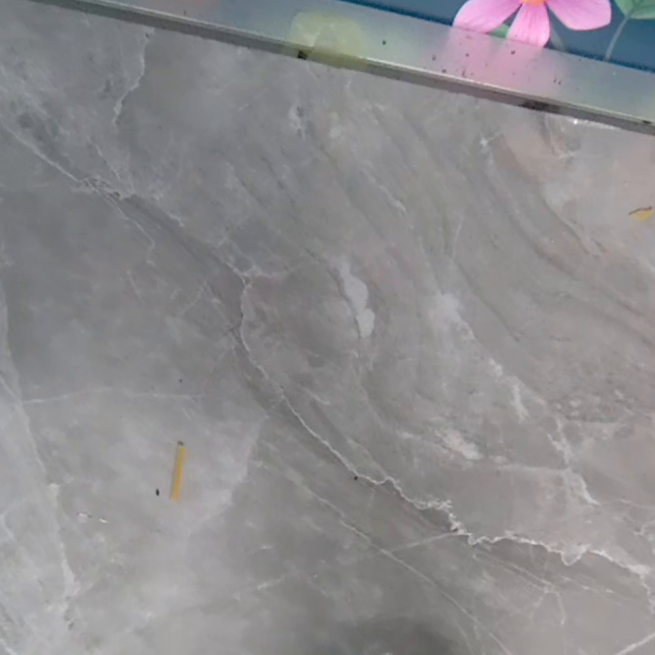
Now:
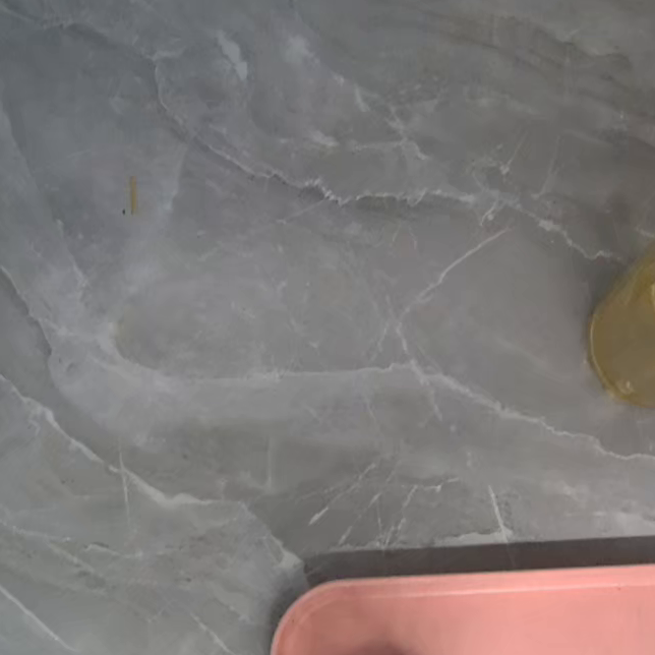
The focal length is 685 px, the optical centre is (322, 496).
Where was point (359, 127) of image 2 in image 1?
[511, 439]
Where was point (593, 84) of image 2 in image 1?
out of view
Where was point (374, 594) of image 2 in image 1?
out of view
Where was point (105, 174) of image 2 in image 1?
[139, 429]
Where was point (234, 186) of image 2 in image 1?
[326, 487]
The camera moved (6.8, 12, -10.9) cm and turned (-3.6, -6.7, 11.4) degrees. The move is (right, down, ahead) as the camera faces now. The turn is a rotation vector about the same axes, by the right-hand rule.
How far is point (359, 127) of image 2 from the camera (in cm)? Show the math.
In image 1: (511, 439)
Lens distortion: small, but non-square pixels can throw off triangulation
Depth by eye ≈ 33.4 cm
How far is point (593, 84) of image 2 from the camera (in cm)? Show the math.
In image 1: out of view, so can't triangulate
Depth by eye ≈ 34.0 cm
